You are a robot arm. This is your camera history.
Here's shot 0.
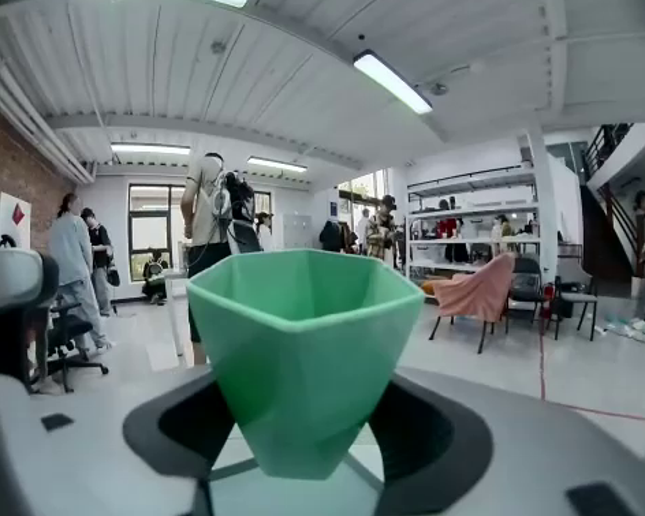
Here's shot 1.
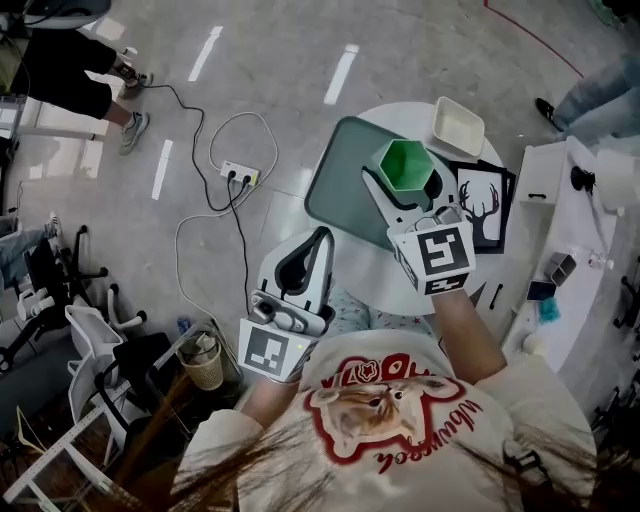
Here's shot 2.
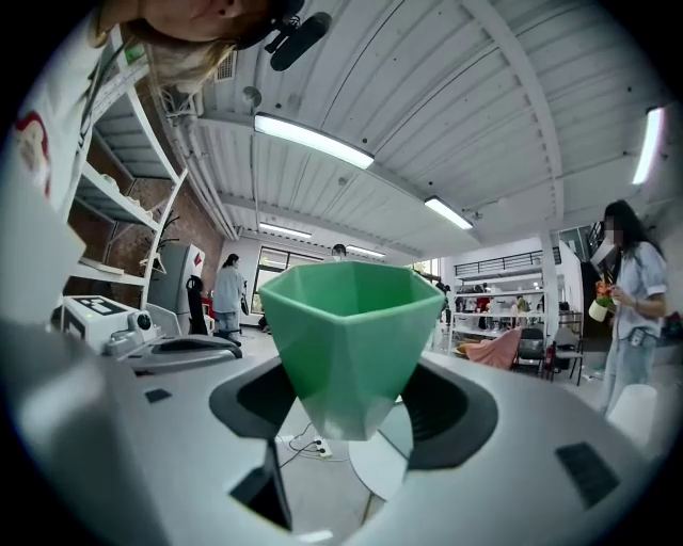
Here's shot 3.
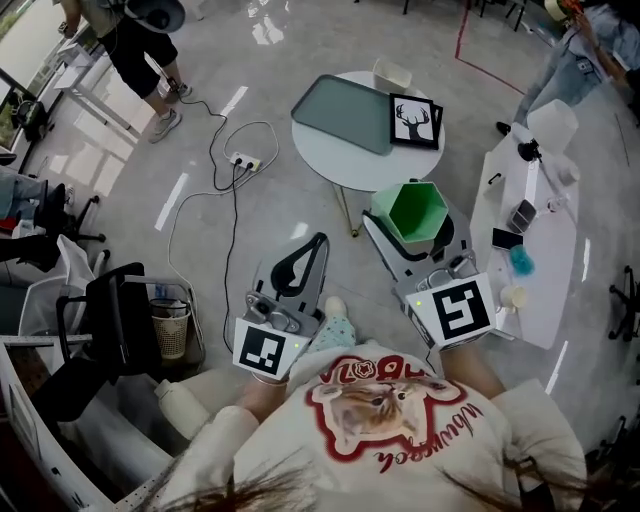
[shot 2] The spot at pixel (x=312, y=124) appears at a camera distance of 4.6 feet.
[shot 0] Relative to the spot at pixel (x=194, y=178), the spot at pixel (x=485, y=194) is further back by 6.5 feet.
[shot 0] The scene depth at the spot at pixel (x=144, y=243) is 12.0 feet.
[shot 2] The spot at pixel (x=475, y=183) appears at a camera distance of 6.1 feet.
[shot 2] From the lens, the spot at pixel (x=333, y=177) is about 7.5 feet away.
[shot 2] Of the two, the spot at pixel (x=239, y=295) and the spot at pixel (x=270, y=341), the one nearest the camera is the spot at pixel (x=239, y=295).
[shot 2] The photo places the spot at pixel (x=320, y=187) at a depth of 8.4 feet.
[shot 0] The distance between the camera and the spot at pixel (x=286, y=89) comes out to 7.0 feet.
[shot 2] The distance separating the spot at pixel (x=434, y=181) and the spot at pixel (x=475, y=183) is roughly 2.1 feet.
